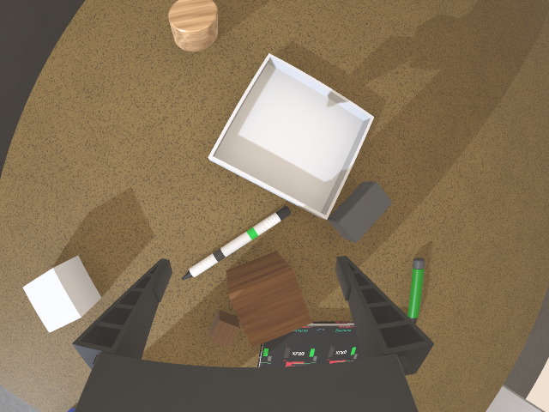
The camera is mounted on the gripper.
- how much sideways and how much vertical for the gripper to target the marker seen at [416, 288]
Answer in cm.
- Right: 18.4 cm, then down: 11.4 cm
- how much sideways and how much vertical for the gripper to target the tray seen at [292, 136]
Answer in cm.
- Right: 3.5 cm, then up: 4.7 cm
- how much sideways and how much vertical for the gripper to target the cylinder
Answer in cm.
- Left: 5.4 cm, then up: 15.7 cm
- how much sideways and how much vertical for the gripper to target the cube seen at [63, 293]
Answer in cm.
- Left: 17.2 cm, then down: 5.0 cm
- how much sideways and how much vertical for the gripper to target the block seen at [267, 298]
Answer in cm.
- Right: 0.8 cm, then down: 5.2 cm
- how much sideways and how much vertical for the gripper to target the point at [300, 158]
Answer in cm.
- Right: 4.2 cm, then up: 2.7 cm
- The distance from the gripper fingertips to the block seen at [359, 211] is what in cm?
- 13.4 cm
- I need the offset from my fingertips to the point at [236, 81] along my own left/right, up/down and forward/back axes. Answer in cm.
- Left: 2.0 cm, then up: 10.0 cm, then forward: 15.2 cm
